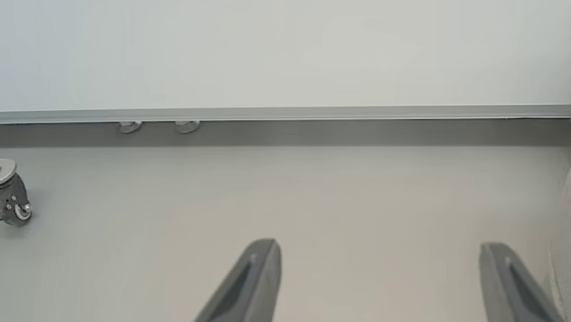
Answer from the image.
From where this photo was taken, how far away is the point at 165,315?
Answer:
54.3 cm
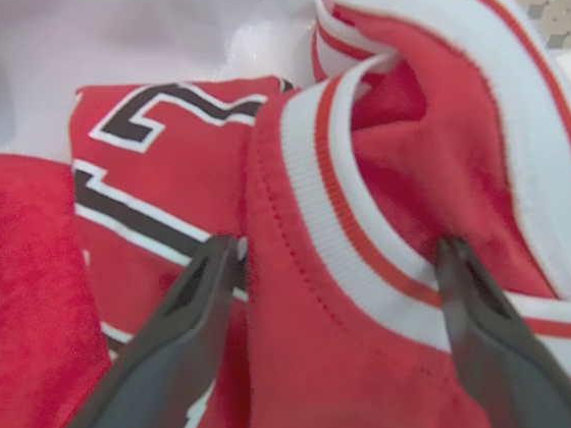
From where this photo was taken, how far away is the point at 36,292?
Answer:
11.5 cm
